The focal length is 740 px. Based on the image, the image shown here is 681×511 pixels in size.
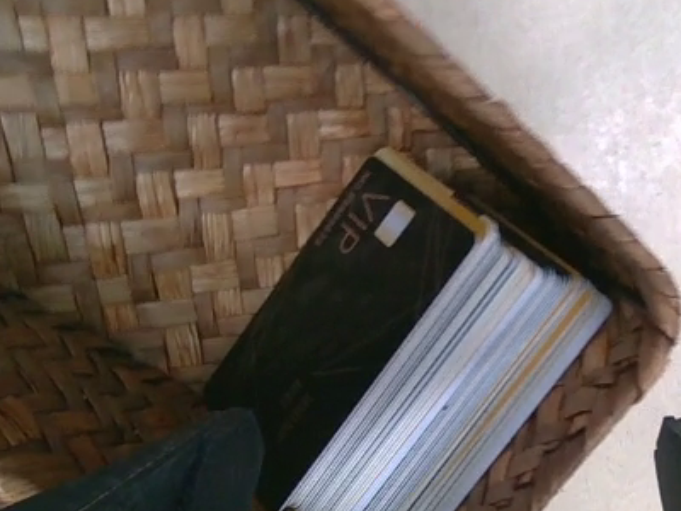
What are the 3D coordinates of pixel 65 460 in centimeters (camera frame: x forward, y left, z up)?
(15.3, 5.2, -4.0)

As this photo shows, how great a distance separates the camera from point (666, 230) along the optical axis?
23.3 cm

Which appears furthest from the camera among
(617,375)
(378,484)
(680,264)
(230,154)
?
(680,264)

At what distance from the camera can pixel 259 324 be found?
0.216 metres

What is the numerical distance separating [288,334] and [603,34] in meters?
0.127

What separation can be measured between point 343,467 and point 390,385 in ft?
0.079

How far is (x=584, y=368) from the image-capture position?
0.578 ft

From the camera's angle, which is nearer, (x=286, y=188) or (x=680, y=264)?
(x=286, y=188)

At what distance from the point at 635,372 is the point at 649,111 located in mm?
101

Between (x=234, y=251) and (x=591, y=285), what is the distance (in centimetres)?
9.9

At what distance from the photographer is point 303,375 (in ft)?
0.639

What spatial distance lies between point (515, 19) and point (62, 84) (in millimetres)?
119

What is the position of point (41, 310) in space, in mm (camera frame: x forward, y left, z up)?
(208, 75, -15)

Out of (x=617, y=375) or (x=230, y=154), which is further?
(x=230, y=154)

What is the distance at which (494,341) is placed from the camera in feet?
0.579

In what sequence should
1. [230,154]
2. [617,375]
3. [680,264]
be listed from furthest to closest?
[680,264]
[230,154]
[617,375]

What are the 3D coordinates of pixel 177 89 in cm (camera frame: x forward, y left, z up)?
(20.3, 4.0, 4.2)

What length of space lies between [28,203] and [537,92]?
0.140 metres

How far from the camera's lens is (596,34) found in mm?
212

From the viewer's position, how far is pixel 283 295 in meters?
0.214

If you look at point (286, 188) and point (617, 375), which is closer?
point (617, 375)

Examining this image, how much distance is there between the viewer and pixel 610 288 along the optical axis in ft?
0.590

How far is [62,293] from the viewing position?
0.695ft
